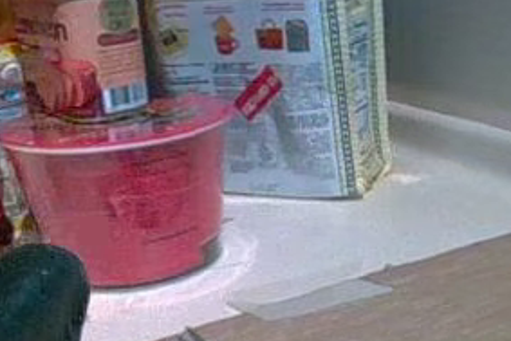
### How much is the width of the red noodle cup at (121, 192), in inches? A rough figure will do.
~4 in

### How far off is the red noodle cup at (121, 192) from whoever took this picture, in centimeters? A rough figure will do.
~37 cm

